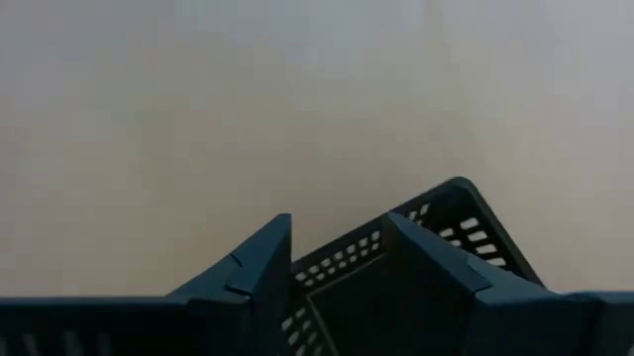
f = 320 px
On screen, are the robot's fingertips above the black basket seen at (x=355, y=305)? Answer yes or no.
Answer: Yes
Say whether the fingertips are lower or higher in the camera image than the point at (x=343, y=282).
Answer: Higher
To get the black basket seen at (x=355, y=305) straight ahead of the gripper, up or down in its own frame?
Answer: Down
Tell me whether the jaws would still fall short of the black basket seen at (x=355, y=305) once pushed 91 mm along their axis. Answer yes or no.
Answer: No
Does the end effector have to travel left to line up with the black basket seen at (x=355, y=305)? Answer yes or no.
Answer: No
